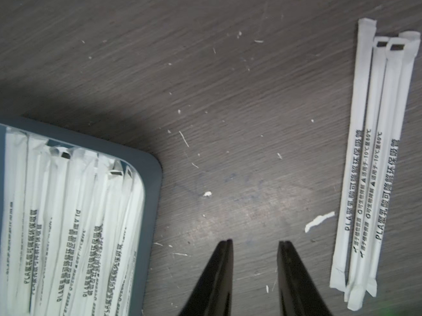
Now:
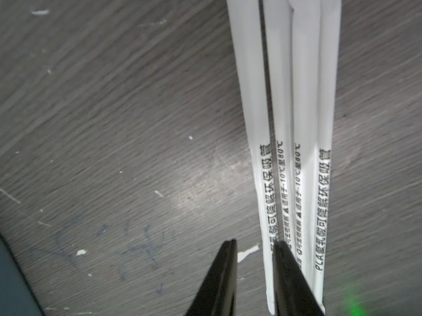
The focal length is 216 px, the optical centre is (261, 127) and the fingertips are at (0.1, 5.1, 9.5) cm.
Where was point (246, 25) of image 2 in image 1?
[363, 64]
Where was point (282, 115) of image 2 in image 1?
[372, 113]
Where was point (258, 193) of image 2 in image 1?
[347, 163]
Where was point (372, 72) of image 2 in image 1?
out of view
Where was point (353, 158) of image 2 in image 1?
[411, 151]
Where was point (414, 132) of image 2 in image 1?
out of view
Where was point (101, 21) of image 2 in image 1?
[287, 49]
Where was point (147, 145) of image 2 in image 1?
[284, 121]
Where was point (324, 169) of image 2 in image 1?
[393, 153]
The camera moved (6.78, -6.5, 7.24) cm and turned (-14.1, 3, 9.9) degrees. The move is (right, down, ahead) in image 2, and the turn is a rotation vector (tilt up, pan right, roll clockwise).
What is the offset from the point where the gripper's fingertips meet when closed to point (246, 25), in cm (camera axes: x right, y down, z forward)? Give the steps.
Match in image 1: (363, 64)
Lens distortion: small
Corrected for the turn = (363, 64) rotated by (14.1, -3, -9.9) degrees = (343, -15)
Parallax in x = 343 - 246 = 97 px
Pixels from centre = 343 - 261 = 82 px
Depth = (focal length * move right - pixels from centre * move ahead) / parallax = (216 * 6.78 - 82 * 7.24) / 97 = (1464.48 - 593.68) / 97 = 870.8 / 97 = 9.0 cm
Right of the camera ~ -0.6 cm
Down from the camera ~ -3.9 cm
Offset = (right, down, depth) - fingertips = (-0.6, -3.9, 9.0) - (0.1, 5.1, 9.5) = (-0.7, -9.0, -0.5) cm
Would the fingertips close on that exact spot? no
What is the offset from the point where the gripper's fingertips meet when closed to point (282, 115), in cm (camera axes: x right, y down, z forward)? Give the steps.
Match in image 1: (372, 113)
Lens distortion: small
Corrected for the turn = (372, 113) rotated by (14.1, -3, -9.9) degrees = (355, 40)
Parallax in y = 40 - 115 = -75 px
Pixels from centre = 40 - 127 = -87 px
Depth = (focal length * move down - pixels from centre * move ahead) / parallax = (216 * (-6.5) - (-87) * 7.24) / (-75) = (-1404 - (-629.88)) / (-75) = -774.12 / (-75) = 10.3 cm
Right of the camera = (x - centre x) * depth / focal length = (282 - 261) * 10.3 / 216 = 1.0 cm
Down from the camera = (y - centre y) * depth / focal length = (115 - 127) * 10.3 / 216 = -0.6 cm
Offset = (right, down, depth) - fingertips = (1.0, -0.6, 10.3) - (0.1, 5.1, 9.5) = (0.9, -5.7, 0.8) cm
Would the fingertips close on that exact spot? no
